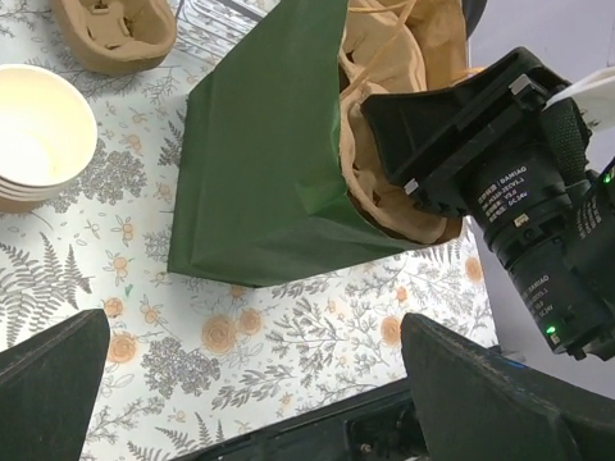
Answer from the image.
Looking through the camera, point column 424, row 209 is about 32.3 centimetres away.
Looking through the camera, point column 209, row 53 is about 60.2 centimetres away.
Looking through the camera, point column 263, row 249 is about 40.0 centimetres away.
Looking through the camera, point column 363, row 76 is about 37.4 centimetres away.
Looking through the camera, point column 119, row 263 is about 47.7 centimetres away.
